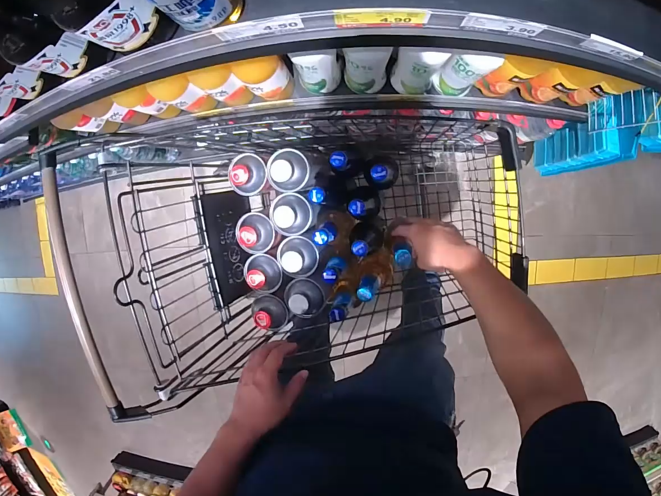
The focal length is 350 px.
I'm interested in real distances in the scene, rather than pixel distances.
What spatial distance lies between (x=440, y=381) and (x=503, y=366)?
0.588 ft

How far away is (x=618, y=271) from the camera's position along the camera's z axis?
120.9 centimetres

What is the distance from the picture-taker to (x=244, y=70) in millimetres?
507

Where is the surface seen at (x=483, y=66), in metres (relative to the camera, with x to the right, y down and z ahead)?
(0.242, -0.294, 0.461)

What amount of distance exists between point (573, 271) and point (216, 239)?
1.400 m

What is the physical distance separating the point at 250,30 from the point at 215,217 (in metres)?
0.413

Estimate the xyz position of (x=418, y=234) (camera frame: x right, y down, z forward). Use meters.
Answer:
(0.137, -0.022, 0.529)

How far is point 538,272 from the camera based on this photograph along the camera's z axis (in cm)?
124.8

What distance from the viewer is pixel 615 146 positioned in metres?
0.560

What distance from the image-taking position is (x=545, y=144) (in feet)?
2.926

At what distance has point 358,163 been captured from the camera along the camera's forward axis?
701mm

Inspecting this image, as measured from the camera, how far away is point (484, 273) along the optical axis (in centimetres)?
42.4

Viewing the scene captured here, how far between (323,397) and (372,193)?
36.3 centimetres

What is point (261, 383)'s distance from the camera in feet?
1.426

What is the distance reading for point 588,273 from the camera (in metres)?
1.218

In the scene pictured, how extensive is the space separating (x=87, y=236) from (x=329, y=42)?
154.9 cm

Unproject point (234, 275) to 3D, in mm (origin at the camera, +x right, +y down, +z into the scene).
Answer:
(-197, 56, 691)
